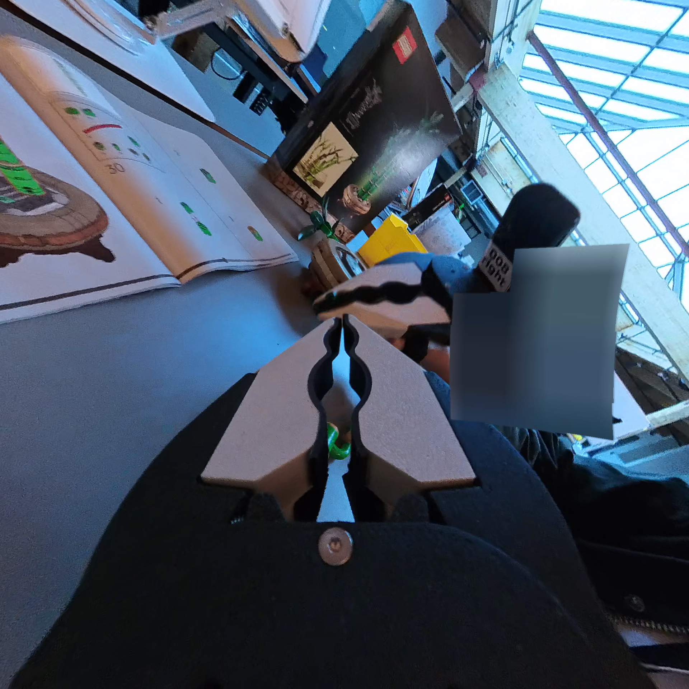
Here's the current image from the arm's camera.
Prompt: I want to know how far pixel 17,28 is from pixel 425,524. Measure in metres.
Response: approx. 0.39 metres

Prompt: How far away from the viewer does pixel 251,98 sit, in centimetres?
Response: approx. 238 centimetres

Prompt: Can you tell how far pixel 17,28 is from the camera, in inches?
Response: approx. 8 inches

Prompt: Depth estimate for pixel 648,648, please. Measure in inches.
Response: approx. 9 inches

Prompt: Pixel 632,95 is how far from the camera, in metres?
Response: approx. 4.73 metres

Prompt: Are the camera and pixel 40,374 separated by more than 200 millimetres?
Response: no

